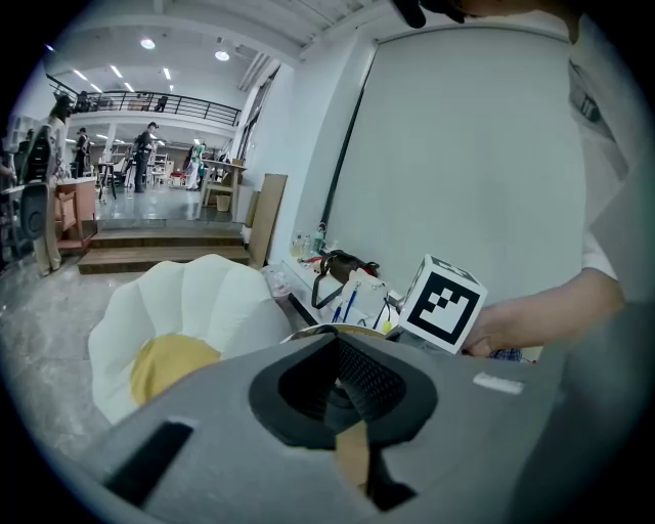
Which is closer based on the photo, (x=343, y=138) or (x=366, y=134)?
(x=366, y=134)

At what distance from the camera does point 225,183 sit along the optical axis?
218.3 cm

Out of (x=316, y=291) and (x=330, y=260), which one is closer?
(x=316, y=291)

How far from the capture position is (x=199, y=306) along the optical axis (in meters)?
0.54

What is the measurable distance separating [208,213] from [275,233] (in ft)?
4.70

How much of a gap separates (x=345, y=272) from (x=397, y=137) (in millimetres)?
933

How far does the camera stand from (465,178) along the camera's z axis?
0.56 m

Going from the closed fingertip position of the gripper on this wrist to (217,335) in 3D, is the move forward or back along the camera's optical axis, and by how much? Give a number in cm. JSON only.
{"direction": "forward", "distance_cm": 40.1}

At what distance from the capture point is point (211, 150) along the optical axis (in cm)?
431.6

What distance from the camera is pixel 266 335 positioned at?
510 mm

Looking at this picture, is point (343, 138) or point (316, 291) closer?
point (316, 291)

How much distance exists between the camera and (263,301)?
1.880 feet

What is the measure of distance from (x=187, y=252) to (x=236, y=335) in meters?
1.30

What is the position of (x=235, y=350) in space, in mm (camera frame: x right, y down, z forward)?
(-353, 336, 469)

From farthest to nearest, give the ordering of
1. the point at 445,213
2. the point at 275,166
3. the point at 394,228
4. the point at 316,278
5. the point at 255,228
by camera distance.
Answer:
the point at 255,228 > the point at 275,166 > the point at 316,278 > the point at 394,228 > the point at 445,213

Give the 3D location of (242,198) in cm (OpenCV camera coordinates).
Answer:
(-116.9, -80.6, 177.5)

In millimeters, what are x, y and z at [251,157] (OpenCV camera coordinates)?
(-1364, -1744, 2168)

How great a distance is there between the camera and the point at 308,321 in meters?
1.07

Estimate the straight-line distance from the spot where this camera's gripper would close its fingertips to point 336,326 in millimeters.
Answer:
467

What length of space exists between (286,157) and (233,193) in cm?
93.7

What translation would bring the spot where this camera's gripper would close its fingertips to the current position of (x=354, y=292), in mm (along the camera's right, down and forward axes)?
(109, 113, 666)

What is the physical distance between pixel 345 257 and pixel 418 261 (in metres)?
0.45

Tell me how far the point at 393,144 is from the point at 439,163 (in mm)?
326

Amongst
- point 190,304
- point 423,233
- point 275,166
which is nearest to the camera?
point 190,304

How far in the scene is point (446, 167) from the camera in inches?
24.10

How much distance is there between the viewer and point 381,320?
0.71 meters

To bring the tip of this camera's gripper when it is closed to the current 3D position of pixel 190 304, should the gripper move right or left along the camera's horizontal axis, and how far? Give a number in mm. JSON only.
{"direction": "left", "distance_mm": 629}
